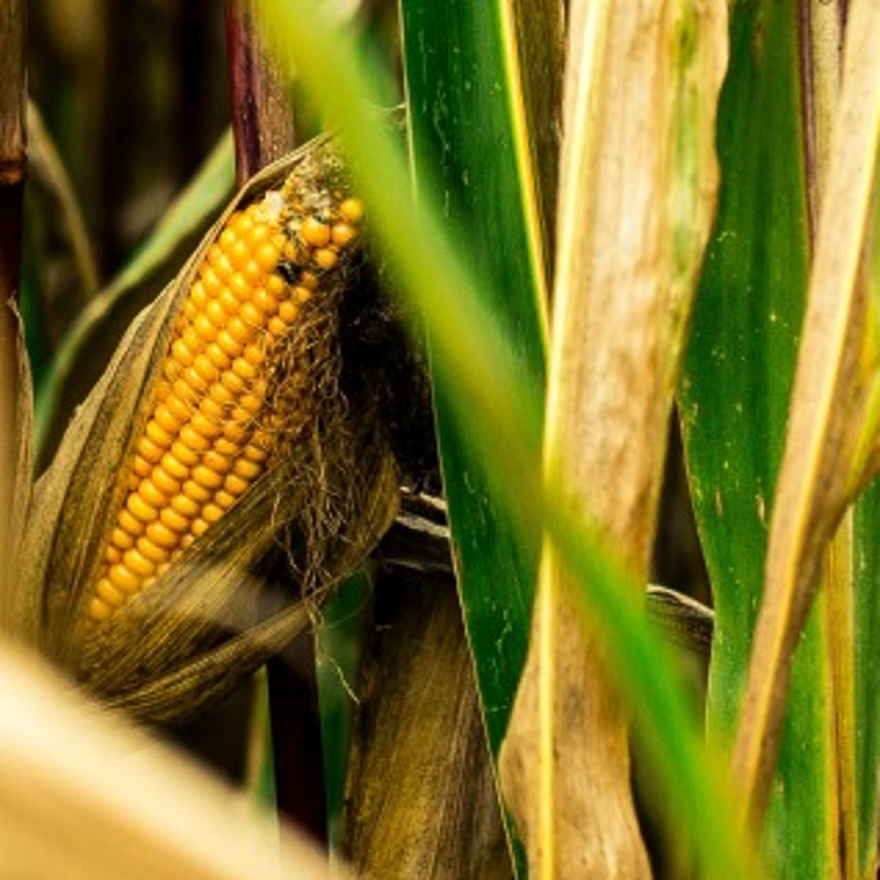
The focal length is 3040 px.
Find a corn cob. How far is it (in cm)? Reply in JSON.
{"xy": [220, 383], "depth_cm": 104.7}
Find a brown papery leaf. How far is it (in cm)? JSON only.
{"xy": [637, 195], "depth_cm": 78.4}
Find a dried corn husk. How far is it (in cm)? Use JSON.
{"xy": [253, 538], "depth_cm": 108.0}
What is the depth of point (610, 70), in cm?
80.5
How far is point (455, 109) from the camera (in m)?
0.915
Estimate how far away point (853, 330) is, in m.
0.781
